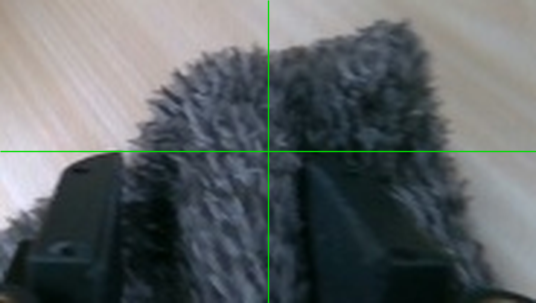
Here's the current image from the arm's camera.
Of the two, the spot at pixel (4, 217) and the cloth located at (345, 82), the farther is the spot at pixel (4, 217).
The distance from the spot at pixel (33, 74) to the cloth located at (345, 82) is 11 centimetres.
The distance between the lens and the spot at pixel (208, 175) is 10 centimetres.
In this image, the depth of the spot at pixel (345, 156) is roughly 11 centimetres.
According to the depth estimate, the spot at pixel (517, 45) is 17 centimetres from the camera.
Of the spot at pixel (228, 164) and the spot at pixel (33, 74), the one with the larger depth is the spot at pixel (33, 74).
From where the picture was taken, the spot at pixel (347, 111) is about 11 centimetres away.
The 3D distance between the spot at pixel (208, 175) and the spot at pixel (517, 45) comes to 11 centimetres.
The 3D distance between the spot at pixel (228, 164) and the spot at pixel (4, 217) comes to 9 centimetres.
